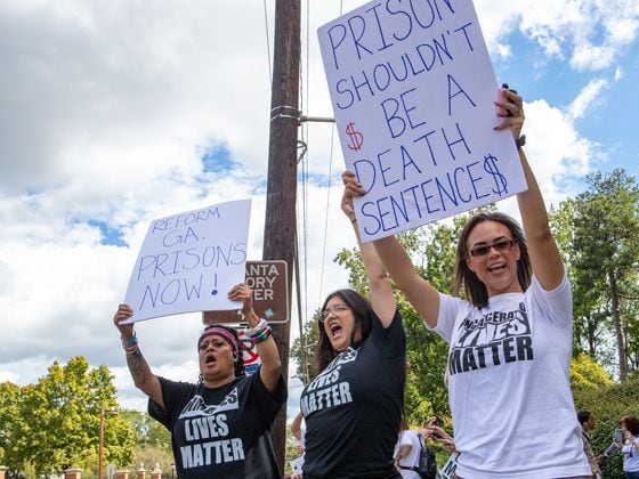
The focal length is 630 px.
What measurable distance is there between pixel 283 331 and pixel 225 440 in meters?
1.90

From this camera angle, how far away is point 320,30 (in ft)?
9.60

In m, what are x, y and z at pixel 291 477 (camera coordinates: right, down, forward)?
(-0.19, 1.58, 4.17)

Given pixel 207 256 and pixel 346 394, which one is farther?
pixel 207 256

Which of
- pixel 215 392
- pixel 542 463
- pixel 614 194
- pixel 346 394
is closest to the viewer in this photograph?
pixel 542 463

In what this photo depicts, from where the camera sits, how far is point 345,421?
278 cm

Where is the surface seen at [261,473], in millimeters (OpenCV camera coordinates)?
(-285, 1159, 3108)

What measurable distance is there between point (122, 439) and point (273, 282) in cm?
5046

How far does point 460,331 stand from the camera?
2.33 m

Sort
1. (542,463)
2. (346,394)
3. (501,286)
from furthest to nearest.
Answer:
(346,394), (501,286), (542,463)

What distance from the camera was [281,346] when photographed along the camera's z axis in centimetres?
495

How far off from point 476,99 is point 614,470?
12914mm

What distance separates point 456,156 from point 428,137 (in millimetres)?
174

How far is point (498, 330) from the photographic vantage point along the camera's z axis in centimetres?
219

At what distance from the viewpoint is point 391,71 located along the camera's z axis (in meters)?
2.71

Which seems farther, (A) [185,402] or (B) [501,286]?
(A) [185,402]

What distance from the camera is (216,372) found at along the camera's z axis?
11.2ft

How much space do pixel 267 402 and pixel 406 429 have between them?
1.77 m

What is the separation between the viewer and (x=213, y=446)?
3.13 metres

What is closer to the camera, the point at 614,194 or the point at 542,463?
the point at 542,463

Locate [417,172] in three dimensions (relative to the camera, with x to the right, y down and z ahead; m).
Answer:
(0.39, -0.27, 2.51)

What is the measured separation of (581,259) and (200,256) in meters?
32.6

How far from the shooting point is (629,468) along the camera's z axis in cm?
934
